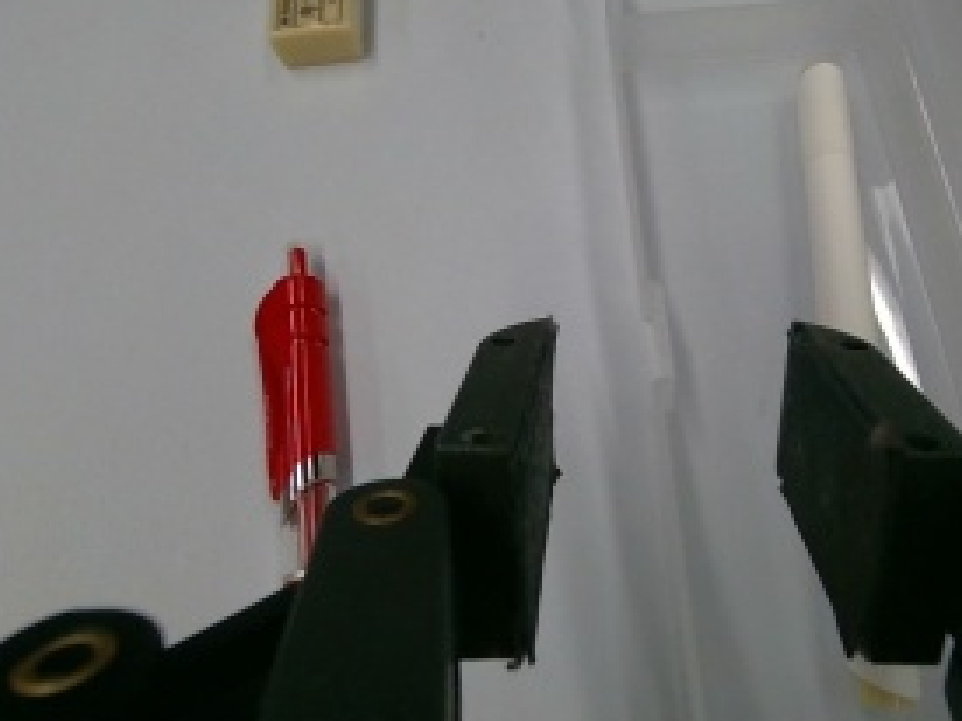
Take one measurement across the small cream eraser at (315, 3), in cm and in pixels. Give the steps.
Physical span ≈ 2.3 cm
Edges: (274, 3), (362, 3)
Span in pixels = 362 - 274 = 88 px
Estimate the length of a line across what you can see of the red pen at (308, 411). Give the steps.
Physical span ≈ 1.4 cm
Edges: (266, 415), (332, 410)
Span in pixels = sqrt((332 - 266)^2 + (415 - 410)^2) = 66 px
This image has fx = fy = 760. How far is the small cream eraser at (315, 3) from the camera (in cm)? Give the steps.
Distance = focal length * physical span / span in pixels = 760 * 2.3 / 88 = 19.9 cm
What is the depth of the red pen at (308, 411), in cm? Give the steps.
Distance = focal length * physical span / span in pixels = 760 * 1.4 / 66 = 16.1 cm
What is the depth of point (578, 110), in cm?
20.3
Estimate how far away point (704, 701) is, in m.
0.148
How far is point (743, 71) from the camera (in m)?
0.206
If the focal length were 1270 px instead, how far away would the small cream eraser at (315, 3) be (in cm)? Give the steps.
Distance = focal length * physical span / span in pixels = 1270 * 2.3 / 88 = 33.2 cm
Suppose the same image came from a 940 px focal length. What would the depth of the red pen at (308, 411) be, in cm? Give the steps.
Distance = focal length * physical span / span in pixels = 940 * 1.4 / 66 = 19.9 cm
